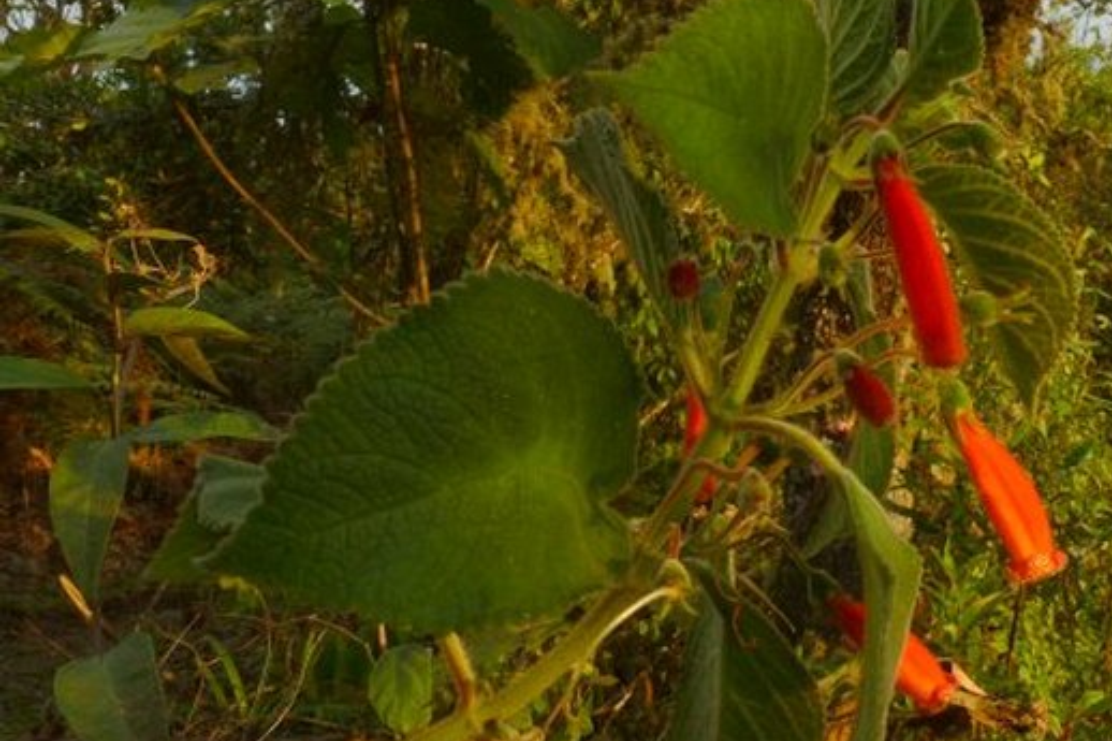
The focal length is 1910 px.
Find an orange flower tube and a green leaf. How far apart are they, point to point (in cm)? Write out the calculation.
Orange flower tube: at (919, 267), depth: about 32.1 cm
Green leaf: at (454, 465), depth: about 28.4 cm
Difference in the image plane: about 8.0 cm
Depth difference = 32.1 - 28.4 = 3.7 cm
Total distance = sqrt(difference in the image plane^2 + depth difference^2) = sqrt(8.0^2 + 3.7^2) = 8.8 cm
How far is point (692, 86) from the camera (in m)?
0.29
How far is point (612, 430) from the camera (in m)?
0.30
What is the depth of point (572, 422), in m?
0.30
